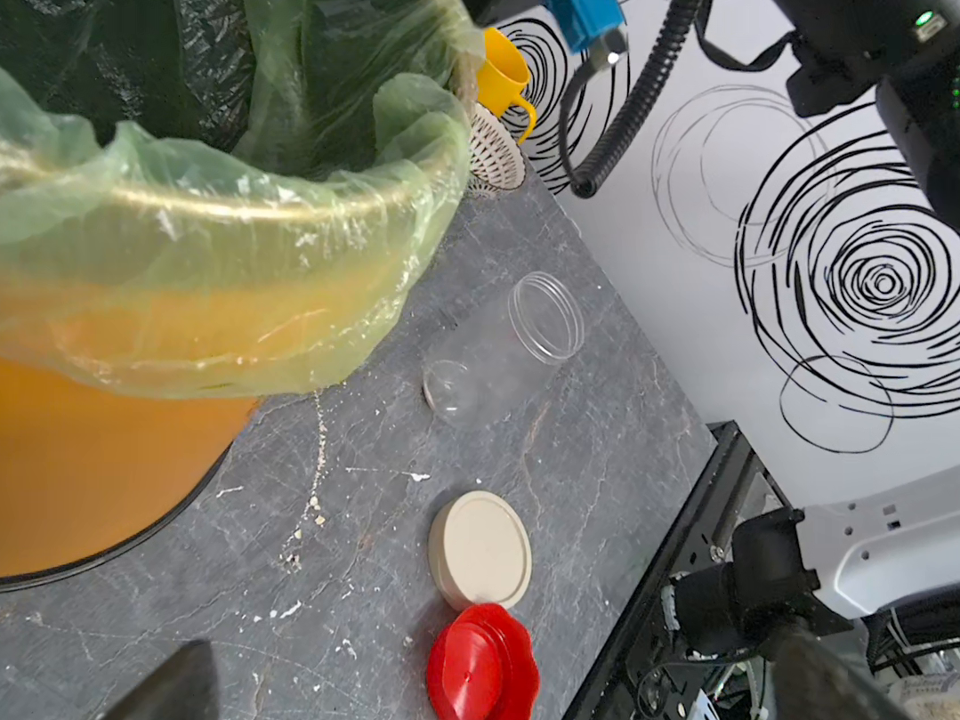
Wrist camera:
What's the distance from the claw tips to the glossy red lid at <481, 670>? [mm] 343 mm.
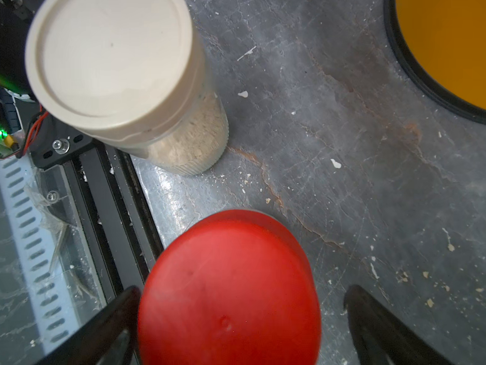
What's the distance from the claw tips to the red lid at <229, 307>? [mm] 28 mm.
